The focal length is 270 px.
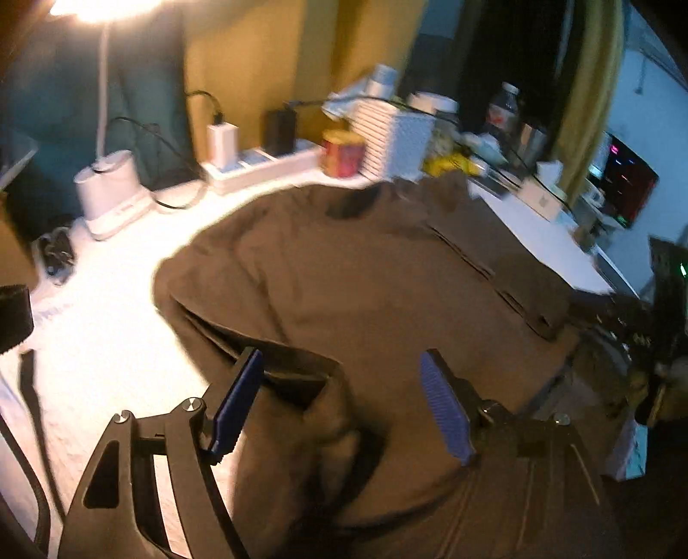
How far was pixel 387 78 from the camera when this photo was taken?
28.8 centimetres

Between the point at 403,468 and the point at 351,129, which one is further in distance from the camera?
the point at 351,129

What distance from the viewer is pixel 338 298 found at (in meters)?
0.218

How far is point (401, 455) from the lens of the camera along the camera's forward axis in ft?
0.459

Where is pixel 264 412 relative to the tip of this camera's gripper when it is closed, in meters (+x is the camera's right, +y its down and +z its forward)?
(-0.047, 0.043, 0.011)

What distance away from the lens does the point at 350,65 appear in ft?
0.989

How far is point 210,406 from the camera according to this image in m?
0.069

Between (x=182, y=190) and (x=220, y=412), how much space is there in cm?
34.3

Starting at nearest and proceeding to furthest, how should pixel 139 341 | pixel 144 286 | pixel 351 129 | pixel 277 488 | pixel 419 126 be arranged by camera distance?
pixel 277 488 < pixel 139 341 < pixel 144 286 < pixel 419 126 < pixel 351 129

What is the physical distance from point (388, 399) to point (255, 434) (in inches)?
3.61

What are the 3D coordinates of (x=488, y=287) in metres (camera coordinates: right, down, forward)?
(0.156, 0.004, 0.251)

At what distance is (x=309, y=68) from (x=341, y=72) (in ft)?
0.181

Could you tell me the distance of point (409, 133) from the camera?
323 millimetres

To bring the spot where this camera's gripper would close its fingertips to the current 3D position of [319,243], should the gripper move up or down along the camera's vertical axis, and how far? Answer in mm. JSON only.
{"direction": "up", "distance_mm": 75}

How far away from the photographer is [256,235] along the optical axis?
0.816 feet

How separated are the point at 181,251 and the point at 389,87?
1.133ft

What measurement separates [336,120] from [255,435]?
418 mm

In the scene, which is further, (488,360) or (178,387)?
(488,360)

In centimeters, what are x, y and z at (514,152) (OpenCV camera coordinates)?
(38.7, -29.3, 44.5)

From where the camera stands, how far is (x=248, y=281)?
0.667 feet

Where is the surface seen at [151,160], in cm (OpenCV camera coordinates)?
(-26.8, -17.3, 27.0)

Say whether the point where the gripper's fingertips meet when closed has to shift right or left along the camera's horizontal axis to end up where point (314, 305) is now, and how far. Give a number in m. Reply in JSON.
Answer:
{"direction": "left", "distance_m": 0.022}

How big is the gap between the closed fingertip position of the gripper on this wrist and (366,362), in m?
0.061

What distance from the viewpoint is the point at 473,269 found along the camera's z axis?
0.265 meters

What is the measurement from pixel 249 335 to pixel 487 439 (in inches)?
6.07

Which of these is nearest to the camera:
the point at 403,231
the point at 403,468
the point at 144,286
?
the point at 403,468

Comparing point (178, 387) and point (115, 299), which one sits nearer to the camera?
point (178, 387)
